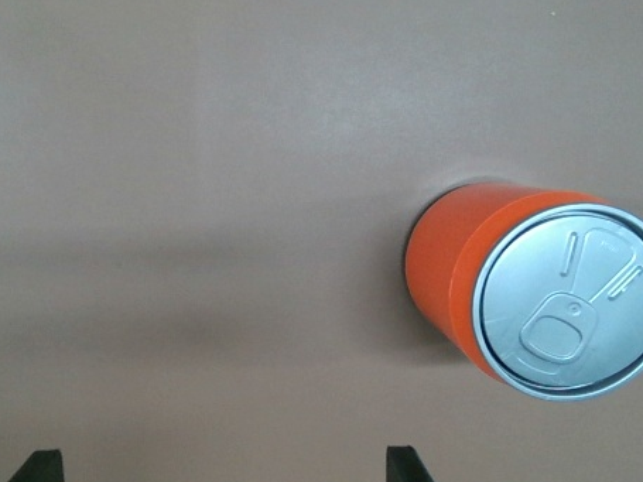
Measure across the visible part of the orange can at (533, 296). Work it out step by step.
True size ≈ 16.9 cm
Edge pixels: (495, 378), (582, 194)
Apparent size = sqrt((582 - 495)^2 + (378 - 194)^2) = 204 px
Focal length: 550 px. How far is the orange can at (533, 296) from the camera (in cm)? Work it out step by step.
Distance = focal length * true size / apparent size = 550 * 16.9 / 204 = 45.6 cm
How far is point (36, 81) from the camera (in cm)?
62.3
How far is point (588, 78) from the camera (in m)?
0.60
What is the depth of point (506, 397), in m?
0.67
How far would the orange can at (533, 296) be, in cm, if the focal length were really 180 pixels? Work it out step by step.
Distance = focal length * true size / apparent size = 180 * 16.9 / 204 = 14.9 cm
